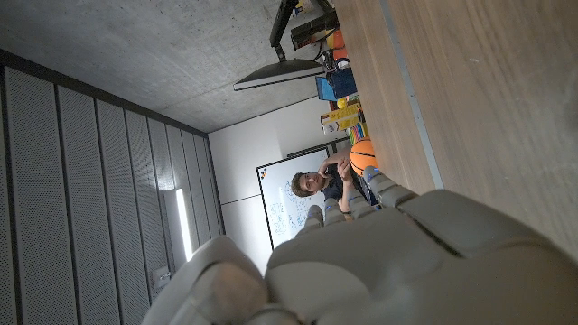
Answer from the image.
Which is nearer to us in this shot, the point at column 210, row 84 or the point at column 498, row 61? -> The point at column 498, row 61
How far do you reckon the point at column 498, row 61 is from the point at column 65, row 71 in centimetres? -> 190.1 cm
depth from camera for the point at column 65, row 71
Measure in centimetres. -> 120.6 cm
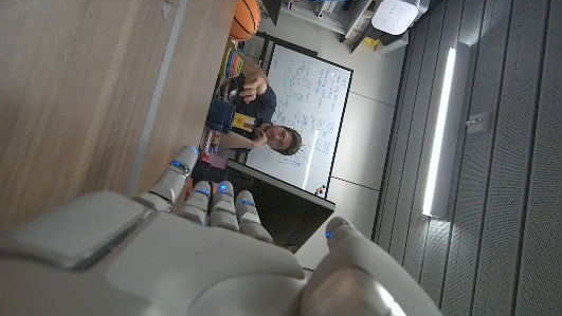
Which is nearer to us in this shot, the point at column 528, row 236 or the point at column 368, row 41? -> The point at column 528, row 236
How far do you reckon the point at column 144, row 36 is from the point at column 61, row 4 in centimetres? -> 8.6 cm
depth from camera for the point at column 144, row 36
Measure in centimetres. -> 20.3 cm
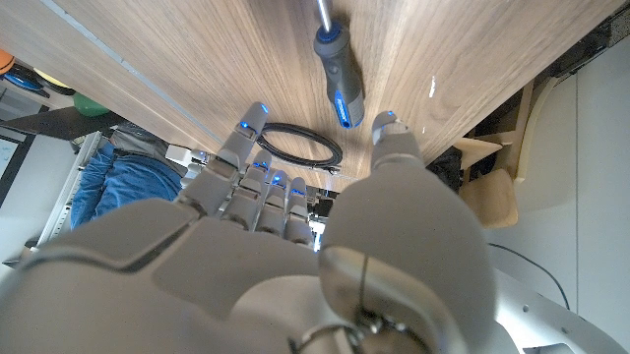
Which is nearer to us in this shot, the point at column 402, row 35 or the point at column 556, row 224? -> The point at column 402, row 35
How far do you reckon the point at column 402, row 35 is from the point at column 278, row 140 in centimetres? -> 30.1 cm
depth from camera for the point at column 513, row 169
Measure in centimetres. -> 102.4 cm
